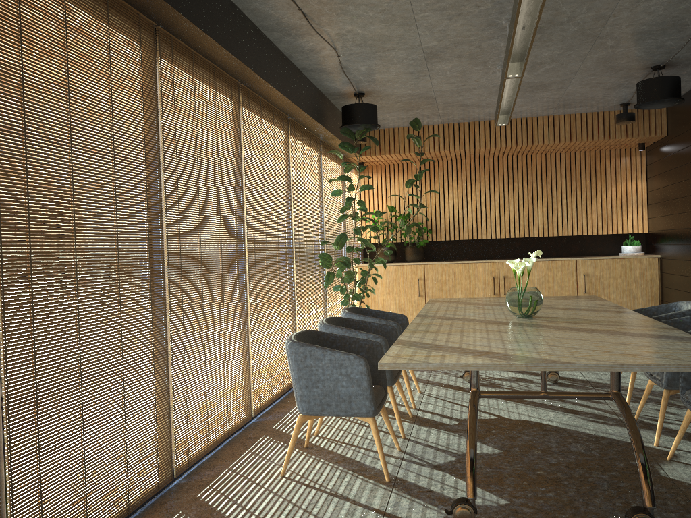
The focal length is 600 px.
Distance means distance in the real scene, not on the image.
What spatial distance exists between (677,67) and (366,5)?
165 inches

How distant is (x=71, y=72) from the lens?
3104mm

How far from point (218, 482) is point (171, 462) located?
13.5 inches

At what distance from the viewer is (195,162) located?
4470mm

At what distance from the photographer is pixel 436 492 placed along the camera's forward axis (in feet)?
12.2

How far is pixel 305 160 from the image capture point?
7.48 metres

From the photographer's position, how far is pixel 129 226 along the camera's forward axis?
358cm

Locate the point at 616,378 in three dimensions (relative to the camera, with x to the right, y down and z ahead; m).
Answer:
(1.62, 0.72, 3.57)

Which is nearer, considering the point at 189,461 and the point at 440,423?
the point at 189,461

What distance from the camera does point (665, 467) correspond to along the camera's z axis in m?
3.99

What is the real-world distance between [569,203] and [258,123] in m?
6.46

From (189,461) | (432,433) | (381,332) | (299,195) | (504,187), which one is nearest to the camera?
(189,461)

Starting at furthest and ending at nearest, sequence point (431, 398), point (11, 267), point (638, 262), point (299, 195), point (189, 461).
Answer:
point (638, 262)
point (299, 195)
point (431, 398)
point (189, 461)
point (11, 267)

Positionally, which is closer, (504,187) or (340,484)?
(340,484)

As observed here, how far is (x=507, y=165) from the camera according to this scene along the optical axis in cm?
1049

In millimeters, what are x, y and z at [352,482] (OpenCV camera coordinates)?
(47, 1470, 3933)

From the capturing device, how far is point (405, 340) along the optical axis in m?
3.90

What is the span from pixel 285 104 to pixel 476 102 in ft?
10.5

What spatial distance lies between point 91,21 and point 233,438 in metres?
3.29

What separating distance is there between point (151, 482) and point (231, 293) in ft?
5.69

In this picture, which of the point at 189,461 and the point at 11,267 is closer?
the point at 11,267

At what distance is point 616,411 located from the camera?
536 cm

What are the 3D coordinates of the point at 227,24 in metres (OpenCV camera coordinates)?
(-0.90, -1.78, 4.53)
